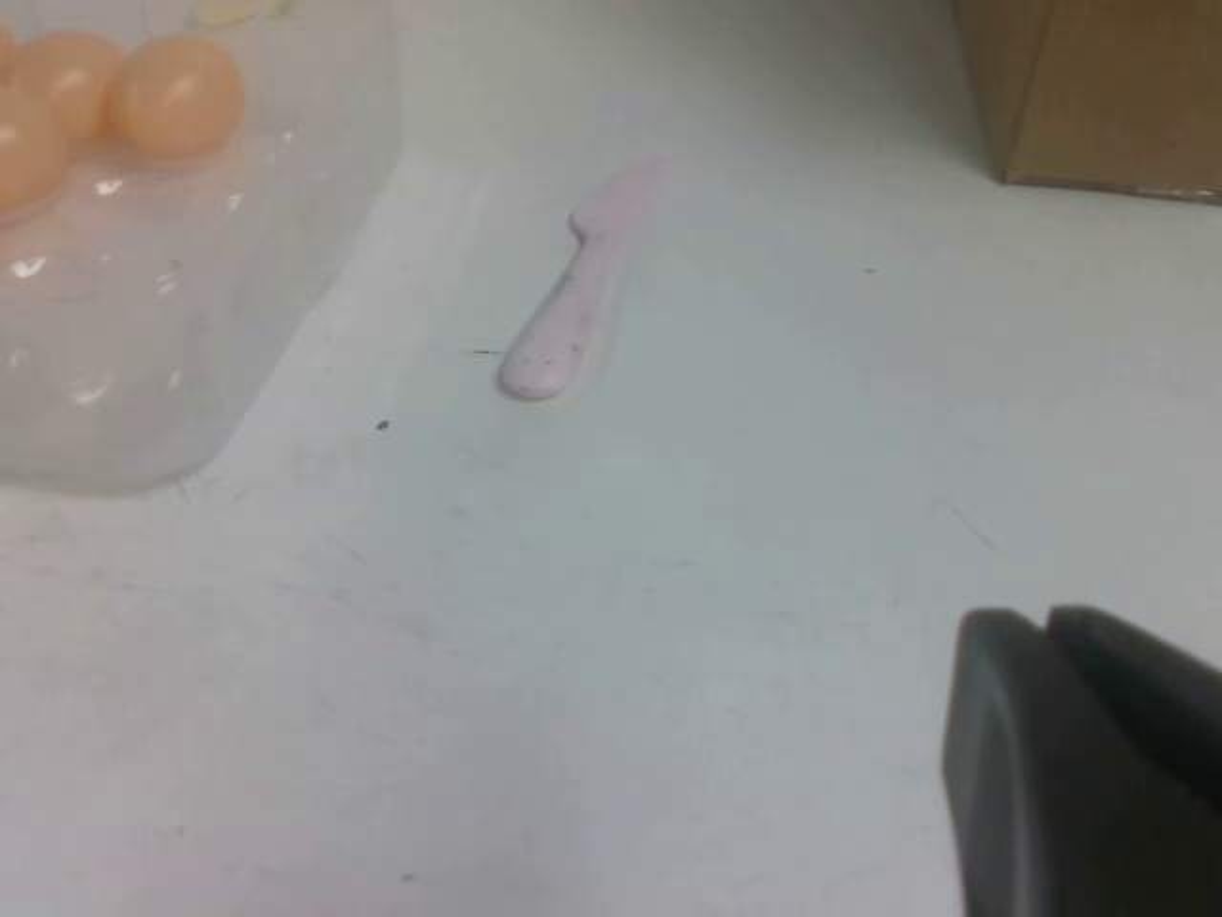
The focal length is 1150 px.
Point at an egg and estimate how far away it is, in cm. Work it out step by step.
Position in the image: (176, 94)
Edges: (132, 145), (226, 51)
Apparent span = √((226 - 132)² + (145 - 51)²) = 133 px
True span ≈ 4.7 cm
Depth = focal length × true span / apparent span = 1150 × 4.7 / 133 = 40.6 cm
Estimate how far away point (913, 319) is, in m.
0.377
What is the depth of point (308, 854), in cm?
23.3
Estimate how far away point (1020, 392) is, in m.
0.349
